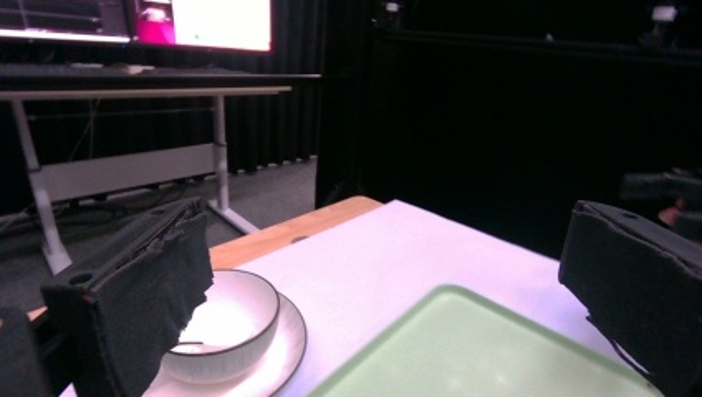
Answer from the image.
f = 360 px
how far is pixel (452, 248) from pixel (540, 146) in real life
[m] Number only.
0.771
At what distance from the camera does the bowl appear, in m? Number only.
0.351
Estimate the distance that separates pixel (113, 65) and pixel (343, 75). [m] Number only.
0.981
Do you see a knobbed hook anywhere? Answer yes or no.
no
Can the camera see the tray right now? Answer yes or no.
yes
